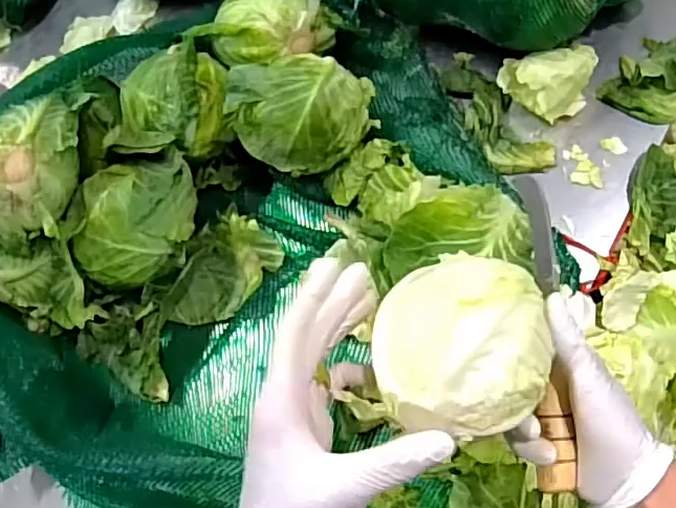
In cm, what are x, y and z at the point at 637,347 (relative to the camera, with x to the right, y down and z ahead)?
(27.7, 8.0, 54.8)

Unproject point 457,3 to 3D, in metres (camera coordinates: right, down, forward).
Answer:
(0.113, -0.259, 0.613)

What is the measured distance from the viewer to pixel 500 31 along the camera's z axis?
591 mm

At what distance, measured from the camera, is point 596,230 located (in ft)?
2.002

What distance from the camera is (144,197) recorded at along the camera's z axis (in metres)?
0.603

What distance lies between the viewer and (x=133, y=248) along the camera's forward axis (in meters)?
0.623

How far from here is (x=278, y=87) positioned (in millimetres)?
607

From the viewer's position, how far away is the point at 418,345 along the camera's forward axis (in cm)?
32.6

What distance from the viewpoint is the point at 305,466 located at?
301 millimetres

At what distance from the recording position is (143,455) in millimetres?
491

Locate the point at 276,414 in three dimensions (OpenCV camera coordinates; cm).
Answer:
(-3.2, 7.9, 31.5)

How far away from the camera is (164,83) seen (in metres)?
0.656
